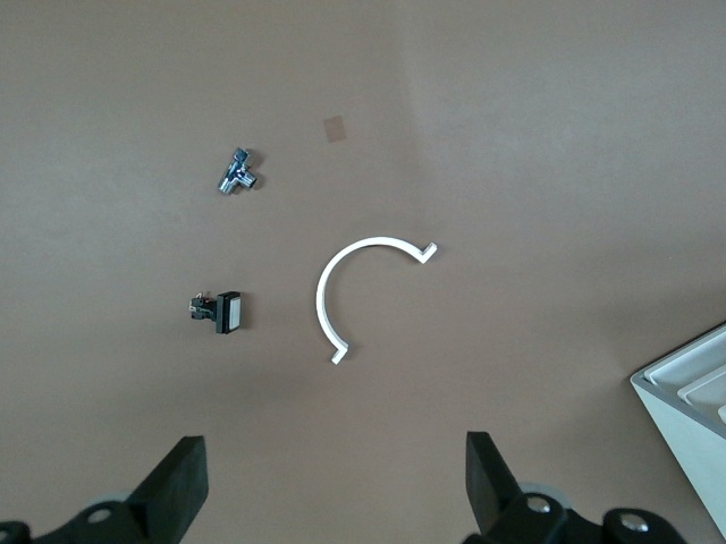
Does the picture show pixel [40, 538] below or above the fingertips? below
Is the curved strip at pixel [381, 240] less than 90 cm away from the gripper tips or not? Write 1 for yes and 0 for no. 1
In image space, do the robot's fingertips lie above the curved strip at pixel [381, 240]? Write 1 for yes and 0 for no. 0
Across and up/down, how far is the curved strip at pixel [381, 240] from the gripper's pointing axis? 2.9 cm to the right / 7.3 cm up
